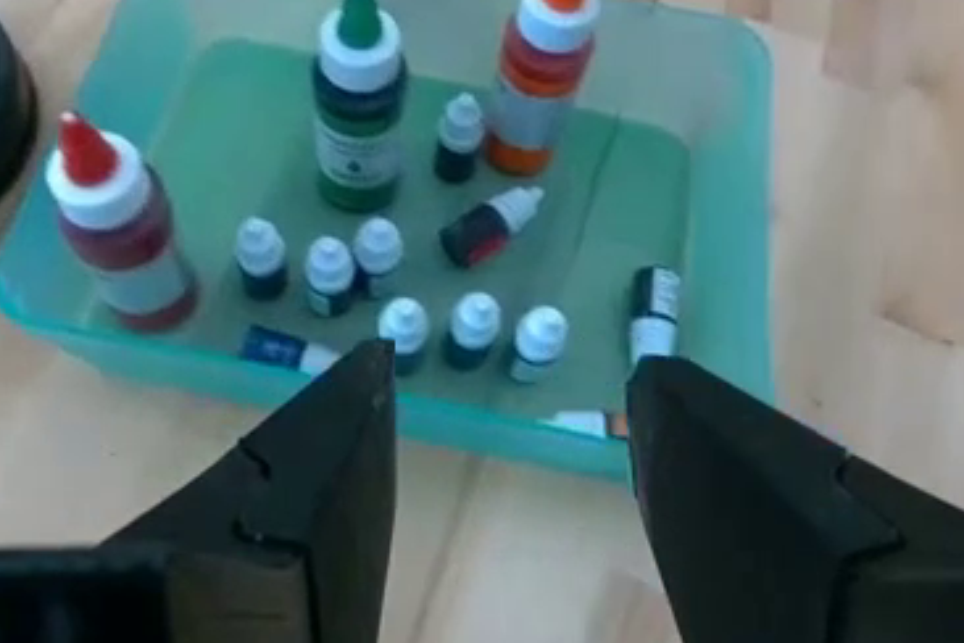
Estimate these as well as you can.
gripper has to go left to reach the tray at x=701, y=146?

nope

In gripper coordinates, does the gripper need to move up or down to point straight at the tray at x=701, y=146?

down

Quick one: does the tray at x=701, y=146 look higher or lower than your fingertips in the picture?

higher

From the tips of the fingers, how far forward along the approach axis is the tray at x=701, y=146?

0.283 m

